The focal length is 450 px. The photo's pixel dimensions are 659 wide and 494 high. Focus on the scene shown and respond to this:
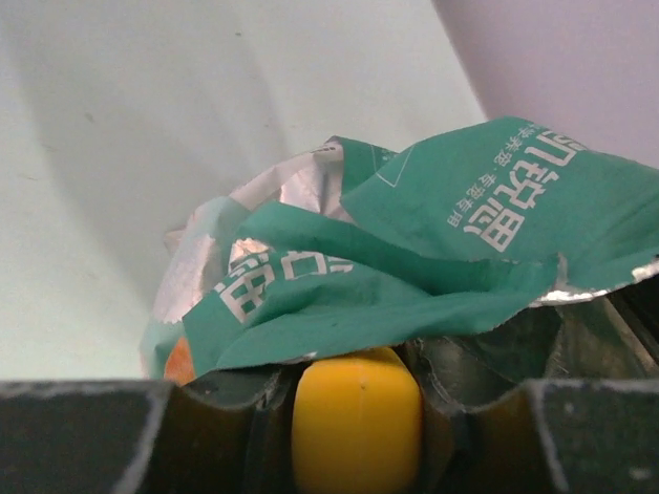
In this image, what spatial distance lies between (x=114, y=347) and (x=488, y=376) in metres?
0.32

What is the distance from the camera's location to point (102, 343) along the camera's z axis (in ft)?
1.10

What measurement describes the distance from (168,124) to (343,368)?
372 millimetres

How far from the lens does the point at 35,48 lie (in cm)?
36.7

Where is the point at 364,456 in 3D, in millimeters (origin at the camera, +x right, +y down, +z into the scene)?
(6, 35, 75)

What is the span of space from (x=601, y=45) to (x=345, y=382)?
633 millimetres

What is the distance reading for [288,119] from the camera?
17.99 inches

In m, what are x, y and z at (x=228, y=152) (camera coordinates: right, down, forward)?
(-0.091, -0.086, 0.418)

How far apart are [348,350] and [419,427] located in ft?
0.07

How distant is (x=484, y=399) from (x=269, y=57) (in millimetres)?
462

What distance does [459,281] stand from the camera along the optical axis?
0.11m

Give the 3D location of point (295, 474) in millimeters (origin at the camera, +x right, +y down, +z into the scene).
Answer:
(-6, 39, 77)

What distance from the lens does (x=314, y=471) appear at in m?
0.08

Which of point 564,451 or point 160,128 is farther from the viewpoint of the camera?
point 160,128

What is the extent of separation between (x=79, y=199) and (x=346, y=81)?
0.30 metres

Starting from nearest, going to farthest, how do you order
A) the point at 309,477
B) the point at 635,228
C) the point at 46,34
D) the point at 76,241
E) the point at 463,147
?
the point at 309,477, the point at 635,228, the point at 463,147, the point at 76,241, the point at 46,34

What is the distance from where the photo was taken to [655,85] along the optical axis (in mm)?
502

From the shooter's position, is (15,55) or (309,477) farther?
(15,55)

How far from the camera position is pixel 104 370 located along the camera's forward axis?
0.33 m

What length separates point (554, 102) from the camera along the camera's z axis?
23.84 inches

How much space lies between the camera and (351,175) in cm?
15.5

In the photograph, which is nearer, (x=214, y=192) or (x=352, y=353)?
(x=352, y=353)

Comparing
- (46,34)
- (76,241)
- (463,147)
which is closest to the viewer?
(463,147)
